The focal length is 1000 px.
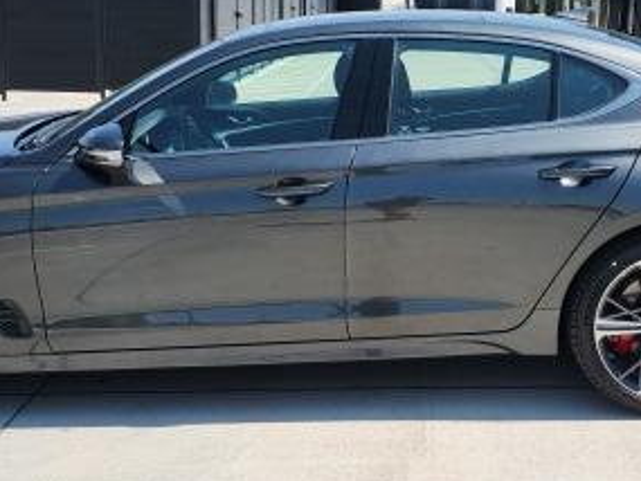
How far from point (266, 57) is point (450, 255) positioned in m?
1.08

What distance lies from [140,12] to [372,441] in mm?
13343

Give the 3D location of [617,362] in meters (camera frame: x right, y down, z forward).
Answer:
(1.16, 0.48, 3.89)

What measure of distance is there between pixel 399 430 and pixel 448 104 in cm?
128

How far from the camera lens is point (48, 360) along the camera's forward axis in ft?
13.0

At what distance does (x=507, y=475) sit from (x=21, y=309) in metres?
1.89

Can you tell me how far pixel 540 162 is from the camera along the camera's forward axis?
3.70 meters

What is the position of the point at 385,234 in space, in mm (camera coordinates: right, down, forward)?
(245, -24, 3726)

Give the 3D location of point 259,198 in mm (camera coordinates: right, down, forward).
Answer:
(-222, -158, 3731)

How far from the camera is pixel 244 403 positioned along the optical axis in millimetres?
4139

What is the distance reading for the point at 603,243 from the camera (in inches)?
147

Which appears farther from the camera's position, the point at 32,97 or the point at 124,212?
the point at 32,97

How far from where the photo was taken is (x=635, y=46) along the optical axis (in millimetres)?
3998

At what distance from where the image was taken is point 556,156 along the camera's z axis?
3.71 m

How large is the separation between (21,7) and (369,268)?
13.7 meters

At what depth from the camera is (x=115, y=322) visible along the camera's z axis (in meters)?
3.88

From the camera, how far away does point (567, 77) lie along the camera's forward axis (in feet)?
12.6

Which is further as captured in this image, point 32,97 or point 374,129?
point 32,97

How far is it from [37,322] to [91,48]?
12.9m

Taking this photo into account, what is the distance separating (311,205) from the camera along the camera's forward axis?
3722 millimetres
